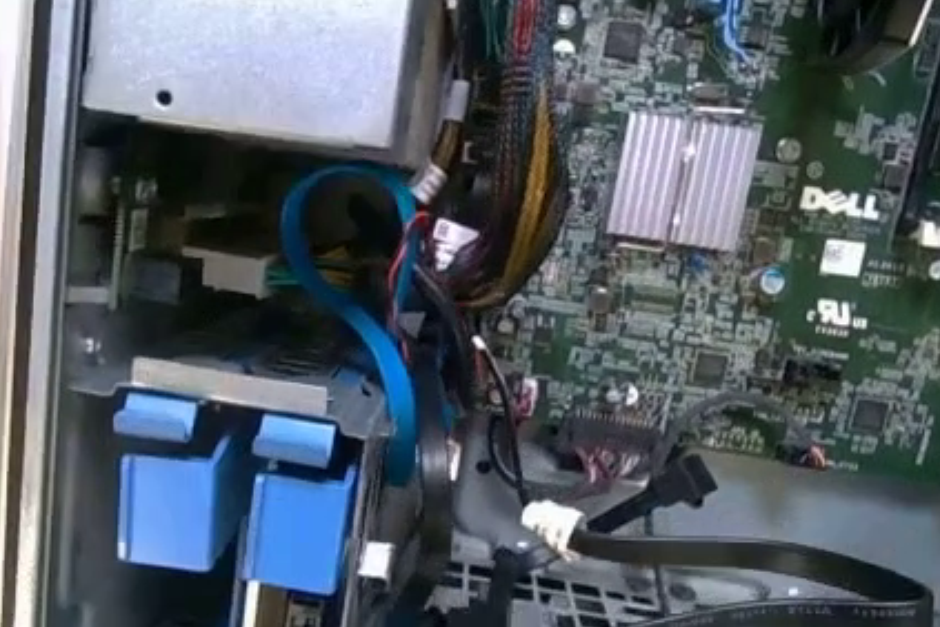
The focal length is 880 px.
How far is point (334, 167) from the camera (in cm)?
23.1
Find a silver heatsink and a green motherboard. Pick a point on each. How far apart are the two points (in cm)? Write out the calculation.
Silver heatsink: at (685, 165), depth ≈ 29.0 cm
Green motherboard: at (923, 363), depth ≈ 30.2 cm
Difference across the image ≈ 10.9 cm
Depth difference = 30.2 - 29.0 = 1.2 cm
Distance = sqrt(difference across the image^2 + depth difference^2) = sqrt(10.9^2 + 1.2^2) = 11.0 cm
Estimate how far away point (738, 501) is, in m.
0.33
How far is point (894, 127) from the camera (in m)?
0.29
